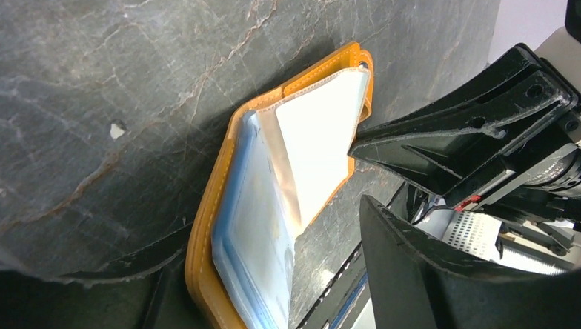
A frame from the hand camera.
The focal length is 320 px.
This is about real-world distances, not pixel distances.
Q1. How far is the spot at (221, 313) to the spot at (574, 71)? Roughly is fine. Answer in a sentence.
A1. The spot at (221, 313) and the spot at (574, 71) are 23 cm apart.

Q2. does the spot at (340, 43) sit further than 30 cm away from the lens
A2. no

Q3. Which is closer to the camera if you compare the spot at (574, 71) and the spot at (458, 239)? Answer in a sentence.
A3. Looking at the spot at (574, 71) and the spot at (458, 239), what sits nearer the lens is the spot at (574, 71).

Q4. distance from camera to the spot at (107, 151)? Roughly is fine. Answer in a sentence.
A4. In camera coordinates, the spot at (107, 151) has a depth of 10 cm.

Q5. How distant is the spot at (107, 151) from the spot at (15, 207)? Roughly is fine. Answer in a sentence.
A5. In the real scene, the spot at (15, 207) and the spot at (107, 151) are separated by 3 cm, point to point.

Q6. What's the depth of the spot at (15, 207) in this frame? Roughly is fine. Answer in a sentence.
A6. Seen from the camera, the spot at (15, 207) lies at a depth of 9 cm.

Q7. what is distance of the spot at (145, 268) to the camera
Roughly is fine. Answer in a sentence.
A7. The spot at (145, 268) is at a depth of 7 cm.

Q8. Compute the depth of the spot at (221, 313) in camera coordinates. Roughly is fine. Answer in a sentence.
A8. The distance from the camera to the spot at (221, 313) comes out to 9 cm.

